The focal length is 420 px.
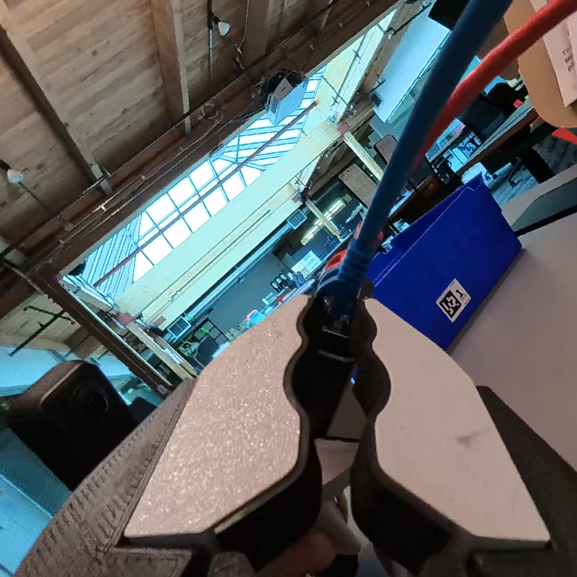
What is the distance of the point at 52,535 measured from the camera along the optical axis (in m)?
0.064

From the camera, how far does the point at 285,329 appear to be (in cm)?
11.3

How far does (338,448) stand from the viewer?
0.144 m

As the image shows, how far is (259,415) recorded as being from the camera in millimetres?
84

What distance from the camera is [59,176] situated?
16.226 feet

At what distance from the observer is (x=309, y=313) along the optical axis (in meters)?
0.123

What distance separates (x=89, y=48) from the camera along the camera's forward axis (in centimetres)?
395.7

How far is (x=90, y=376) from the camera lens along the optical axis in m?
0.223

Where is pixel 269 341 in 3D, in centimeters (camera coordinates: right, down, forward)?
(-0.4, 1.5, 10.8)

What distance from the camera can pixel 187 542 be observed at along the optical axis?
0.200 feet
